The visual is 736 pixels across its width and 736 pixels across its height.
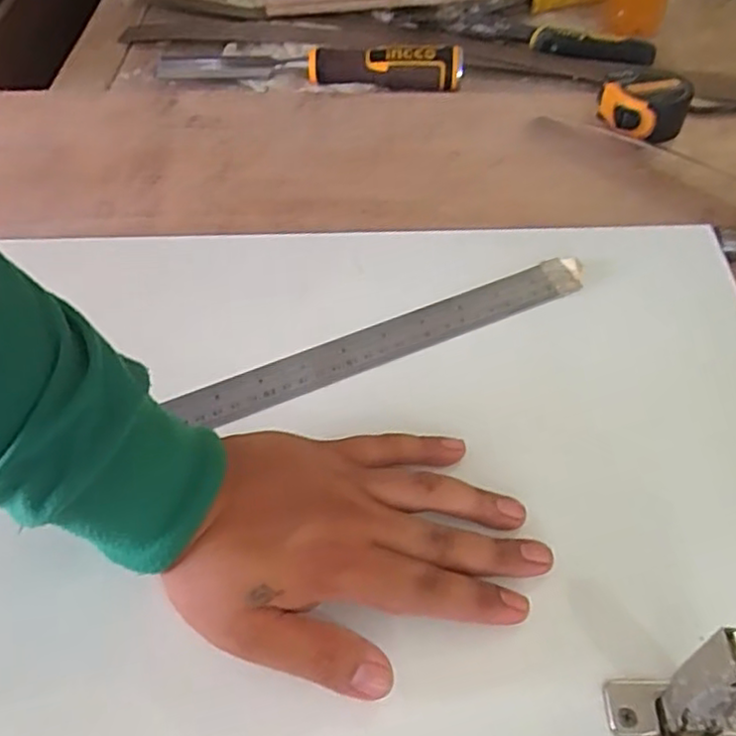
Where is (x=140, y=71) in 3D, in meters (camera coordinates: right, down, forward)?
(-0.213, -0.277, 0.634)

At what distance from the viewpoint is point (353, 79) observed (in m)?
0.595

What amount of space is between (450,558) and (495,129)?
0.383 m

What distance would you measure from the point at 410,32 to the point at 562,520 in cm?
50.0

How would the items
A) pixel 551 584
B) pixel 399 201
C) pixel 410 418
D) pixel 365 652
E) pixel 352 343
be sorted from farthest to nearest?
pixel 399 201 → pixel 352 343 → pixel 410 418 → pixel 551 584 → pixel 365 652

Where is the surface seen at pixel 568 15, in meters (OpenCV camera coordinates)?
(0.203, -0.357, 0.686)

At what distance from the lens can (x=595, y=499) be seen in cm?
34.5

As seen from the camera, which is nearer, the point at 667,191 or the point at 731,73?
the point at 667,191

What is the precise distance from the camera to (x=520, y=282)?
1.388ft

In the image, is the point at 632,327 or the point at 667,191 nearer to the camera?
the point at 632,327

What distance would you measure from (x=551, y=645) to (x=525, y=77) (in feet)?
1.622

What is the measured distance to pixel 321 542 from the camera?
0.937ft

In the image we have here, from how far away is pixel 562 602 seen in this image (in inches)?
12.15

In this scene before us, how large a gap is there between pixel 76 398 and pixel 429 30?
530 mm

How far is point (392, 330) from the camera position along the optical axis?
1.323ft

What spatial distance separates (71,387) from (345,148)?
1.124 ft

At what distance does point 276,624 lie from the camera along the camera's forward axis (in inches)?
10.70

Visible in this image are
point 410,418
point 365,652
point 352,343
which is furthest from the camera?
point 352,343

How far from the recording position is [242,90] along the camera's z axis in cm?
59.7

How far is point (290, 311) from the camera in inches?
16.21

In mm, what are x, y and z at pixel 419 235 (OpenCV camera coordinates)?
(34, -89, 456)

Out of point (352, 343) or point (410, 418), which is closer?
point (410, 418)

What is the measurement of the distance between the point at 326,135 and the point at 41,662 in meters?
0.416
